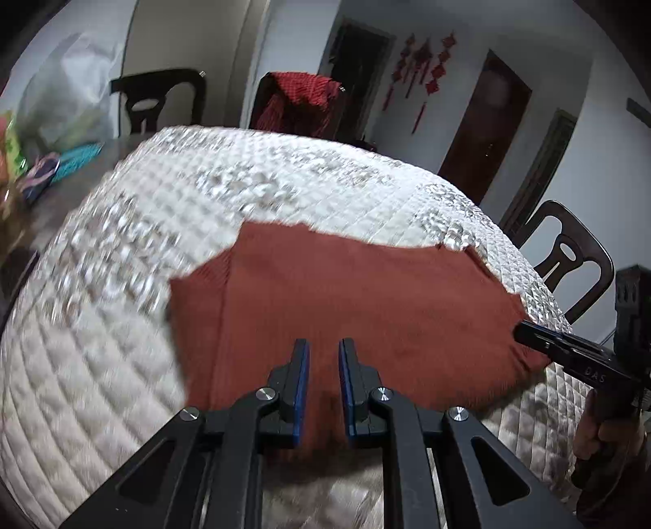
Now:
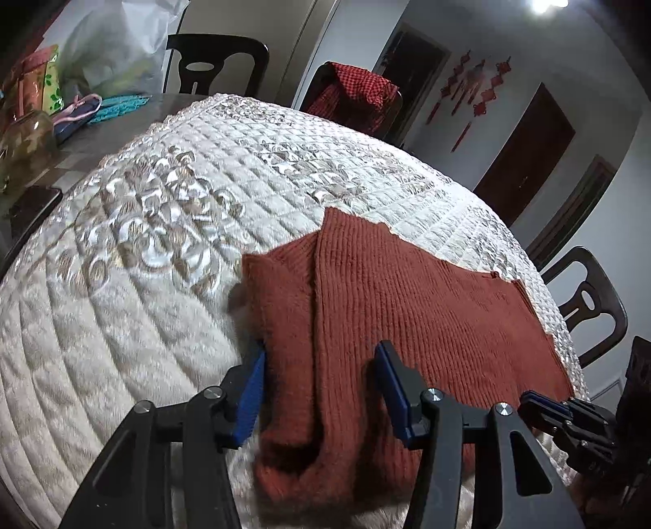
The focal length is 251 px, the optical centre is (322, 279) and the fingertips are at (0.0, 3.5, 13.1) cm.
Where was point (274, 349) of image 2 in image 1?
[191, 346]
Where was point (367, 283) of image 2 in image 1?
[277, 280]
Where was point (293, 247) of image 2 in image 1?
[215, 261]
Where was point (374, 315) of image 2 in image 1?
[283, 306]
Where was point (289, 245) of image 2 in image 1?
[210, 260]
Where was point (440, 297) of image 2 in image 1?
[363, 279]
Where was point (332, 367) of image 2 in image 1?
[236, 357]
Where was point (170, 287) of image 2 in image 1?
[124, 311]
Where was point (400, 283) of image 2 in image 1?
[315, 273]
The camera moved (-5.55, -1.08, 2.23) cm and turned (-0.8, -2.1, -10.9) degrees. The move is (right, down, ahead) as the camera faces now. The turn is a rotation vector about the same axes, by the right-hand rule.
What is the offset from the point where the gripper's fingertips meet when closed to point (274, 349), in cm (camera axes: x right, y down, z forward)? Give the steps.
Same point in image 1: (191, 346)
Lens distortion: too large to triangulate
Depth: about 11.2 cm
Right of the camera = (x - centre x) * depth / focal length = (274 - 322) * 11.2 / 251 = -2.1 cm
Down from the camera = (y - centre y) * depth / focal length = (349 - 279) * 11.2 / 251 = 3.1 cm
From the fingertips = (right, down, depth) - fingertips = (-2.1, 3.1, 11.2) - (0.0, 3.5, 13.1) = (-2.1, -0.4, -1.9) cm
Between the fingers? maybe
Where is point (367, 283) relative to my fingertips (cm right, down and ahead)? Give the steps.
Same point in image 1: (277, 280)
Lens distortion: small
Without the rotation = (277, 280) rotated by (0.8, 2.1, 10.9) degrees = (287, 269)
Shift in x = 287 - 367 = -80 px
Pixels from centre = 287 - 322 = -35 px
Depth = (focal length * move right - pixels from centre * move ahead) / shift = (251 * (-5.55) - (-35) * 2.23) / (-80) = (-1393.05 - (-78.05)) / (-80) = -1315 / (-80) = 16.4 cm
Right of the camera = (x - centre x) * depth / focal length = (367 - 322) * 16.4 / 251 = 2.9 cm
Down from the camera = (y - centre y) * depth / focal length = (283 - 279) * 16.4 / 251 = 0.3 cm
From the fingertips = (right, down, depth) - fingertips = (2.9, 0.3, 16.4) - (0.0, 3.5, 13.1) = (2.9, -3.2, 3.3) cm
Between the fingers? no
